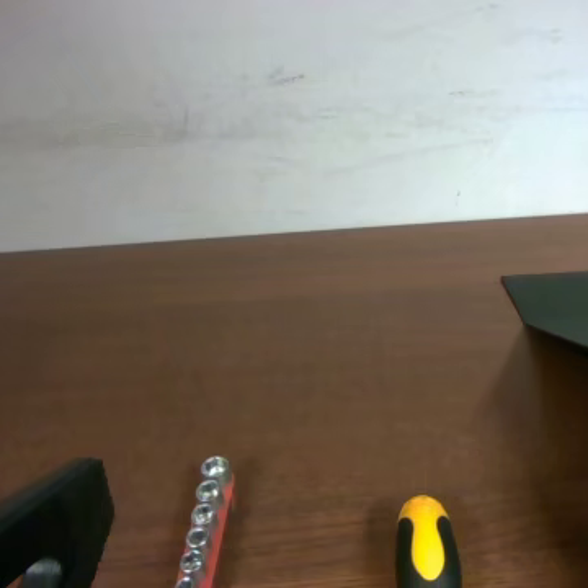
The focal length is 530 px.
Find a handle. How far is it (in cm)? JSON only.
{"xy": [425, 546], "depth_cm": 23.4}
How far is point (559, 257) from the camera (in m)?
0.532
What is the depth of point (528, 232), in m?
0.586
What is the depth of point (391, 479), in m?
0.305
